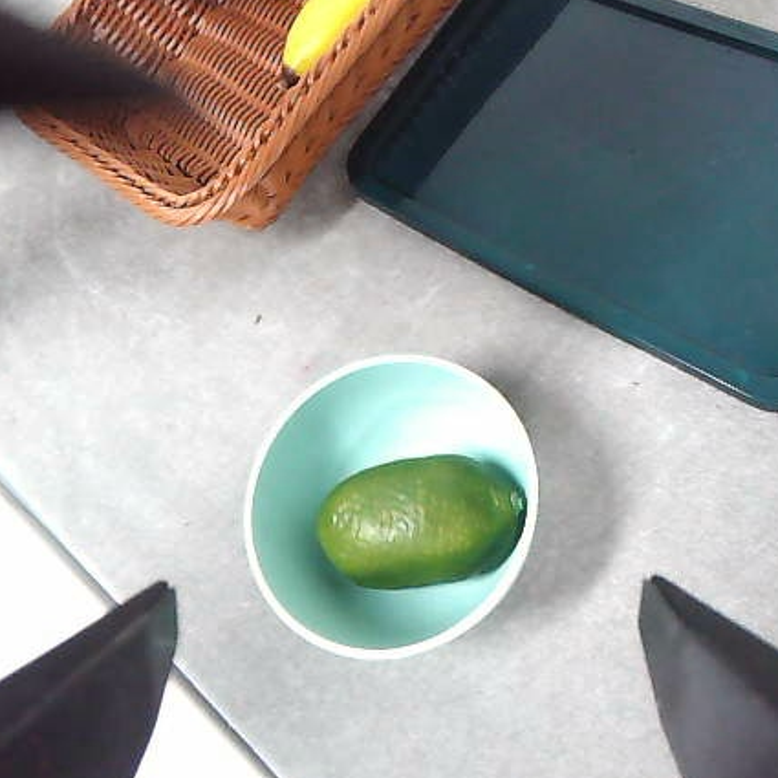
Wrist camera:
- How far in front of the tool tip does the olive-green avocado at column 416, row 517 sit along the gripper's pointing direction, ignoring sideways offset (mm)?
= 173
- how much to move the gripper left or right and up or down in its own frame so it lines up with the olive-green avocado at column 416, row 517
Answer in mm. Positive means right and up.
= (3, -80)
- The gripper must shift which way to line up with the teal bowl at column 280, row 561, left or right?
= left
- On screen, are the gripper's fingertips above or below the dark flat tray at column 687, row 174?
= Below.
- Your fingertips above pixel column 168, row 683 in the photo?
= Yes.
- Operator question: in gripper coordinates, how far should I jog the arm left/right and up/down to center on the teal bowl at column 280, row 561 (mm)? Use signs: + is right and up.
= (-52, -105)
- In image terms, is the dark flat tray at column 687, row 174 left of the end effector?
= No.
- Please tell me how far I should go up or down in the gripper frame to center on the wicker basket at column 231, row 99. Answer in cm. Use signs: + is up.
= 6.5
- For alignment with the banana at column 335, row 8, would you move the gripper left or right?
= left
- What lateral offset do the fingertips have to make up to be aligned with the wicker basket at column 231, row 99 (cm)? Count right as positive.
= -10.4
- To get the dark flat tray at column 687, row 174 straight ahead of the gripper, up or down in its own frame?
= up
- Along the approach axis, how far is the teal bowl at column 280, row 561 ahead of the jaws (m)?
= 0.182
